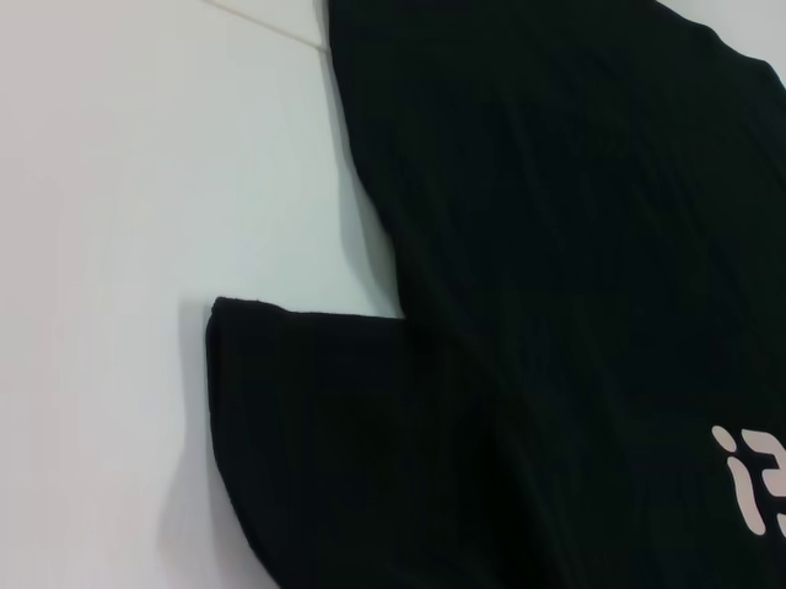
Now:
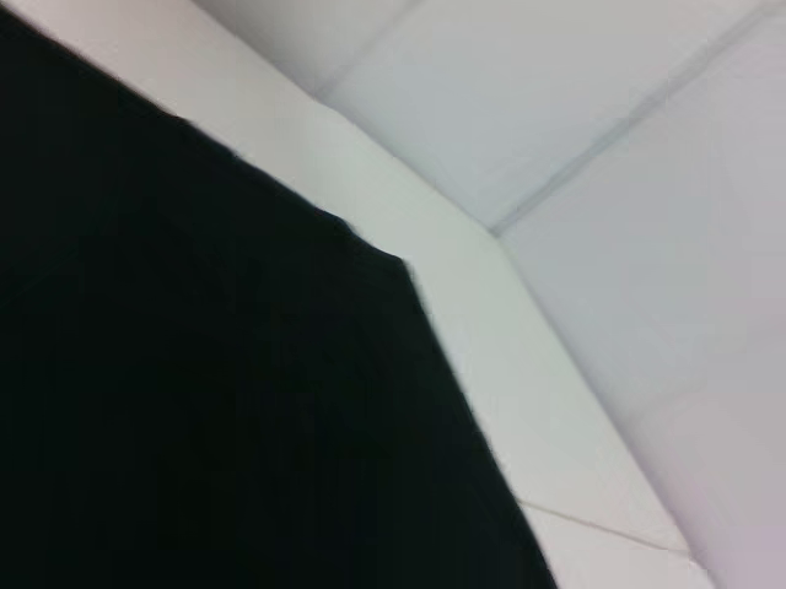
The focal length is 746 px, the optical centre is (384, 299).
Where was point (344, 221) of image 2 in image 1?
[712, 31]
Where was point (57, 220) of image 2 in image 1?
[523, 46]
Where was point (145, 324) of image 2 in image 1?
[596, 124]
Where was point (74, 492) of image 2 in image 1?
[591, 235]
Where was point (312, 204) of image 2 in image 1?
[683, 17]
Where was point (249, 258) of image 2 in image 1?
[649, 69]
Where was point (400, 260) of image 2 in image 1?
[767, 67]
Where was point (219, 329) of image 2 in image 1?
[642, 129]
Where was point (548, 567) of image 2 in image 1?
out of view
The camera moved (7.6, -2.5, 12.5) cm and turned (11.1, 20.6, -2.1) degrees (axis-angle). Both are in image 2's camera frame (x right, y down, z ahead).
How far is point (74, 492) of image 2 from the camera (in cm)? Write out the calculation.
In image 1: (591, 235)
Lens distortion: small
Corrected for the turn = (591, 235) rotated by (-11.1, -20.6, 2.1) degrees = (316, 384)
Shift in x = 316 - 74 = 242 px
Pixels from centre = 316 - 384 = -68 px
Depth = (focal length · move right - pixels from centre · move ahead) / shift = (746 · 7.6 - (-68) · 12.5) / 242 = (5669.6 - (-850)) / 242 = 6519.6 / 242 = 26.9 cm
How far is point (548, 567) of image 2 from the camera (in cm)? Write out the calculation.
In image 1: out of view, so can't triangulate
Estimated depth ≈ 53.4 cm
